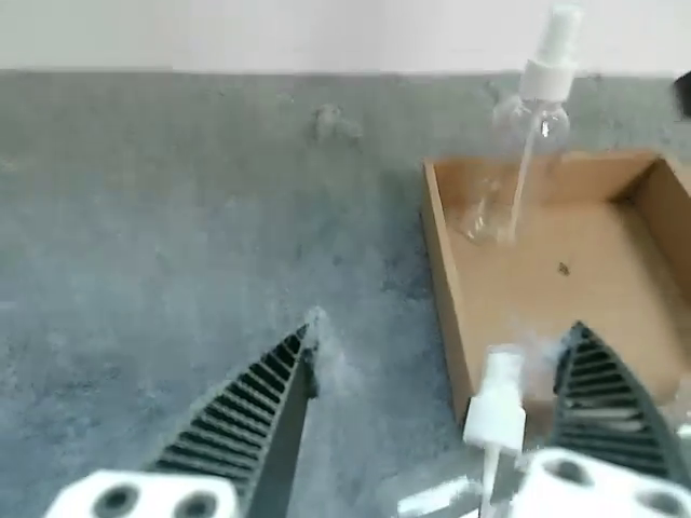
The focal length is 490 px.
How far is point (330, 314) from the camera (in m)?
0.280
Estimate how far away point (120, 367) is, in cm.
26.3
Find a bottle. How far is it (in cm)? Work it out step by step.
Pixel: (531, 126)
Edge pixels: (492, 114), (568, 135)
Size in pixels = √((568 − 492)² + (135 − 114)²) = 79 px
Actual size ≈ 4.3 cm
Depth = focal length × actual size / size in pixels = 490 × 4.3 / 79 = 26.7 cm
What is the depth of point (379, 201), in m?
0.330
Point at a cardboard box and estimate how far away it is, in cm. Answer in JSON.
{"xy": [612, 218], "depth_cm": 31.8}
